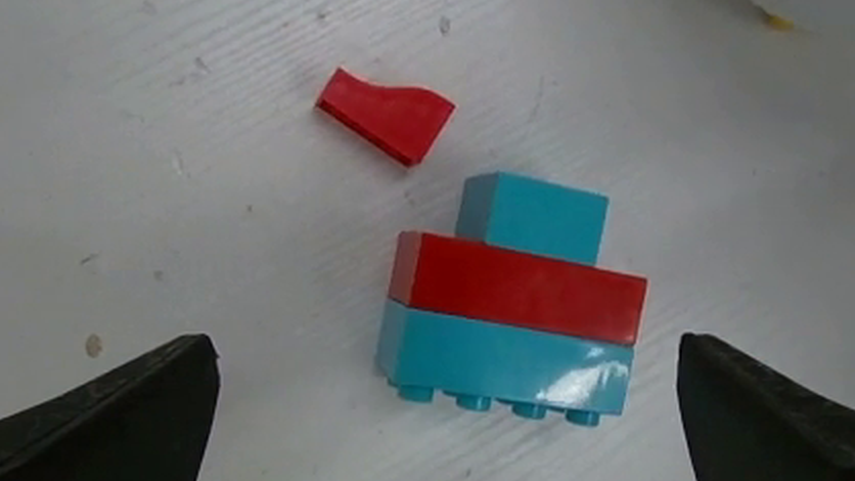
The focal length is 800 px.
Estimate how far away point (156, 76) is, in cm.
20.9
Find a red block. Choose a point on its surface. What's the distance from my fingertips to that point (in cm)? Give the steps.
Where the fingertips would meet: at (440, 352), depth ≈ 14.9 cm
Red block: at (446, 275), depth ≈ 20.2 cm
Ahead = object depth - fingertip depth = 20.2 - 14.9 = 5.3 cm
Right of the fingertips ≈ 0.0 cm
Down from the fingertips ≈ -1.4 cm
Distance = sqrt(ahead^2 + right^2 + down^2) = sqrt(5.3^2 + 0.0^2 + (-1.4)^2) = 5.5 cm
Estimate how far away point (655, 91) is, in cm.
24.8
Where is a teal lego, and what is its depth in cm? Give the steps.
Position in the image: (473, 361)
Edges: (496, 400), (510, 326)
Size in pixels = sqrt((510 - 496)^2 + (400 - 326)^2) = 75 px
True size ≈ 2.0 cm
Depth = focal length * true size / size in pixels = 800 * 2.0 / 75 = 21.3 cm
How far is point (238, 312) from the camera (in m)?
0.218
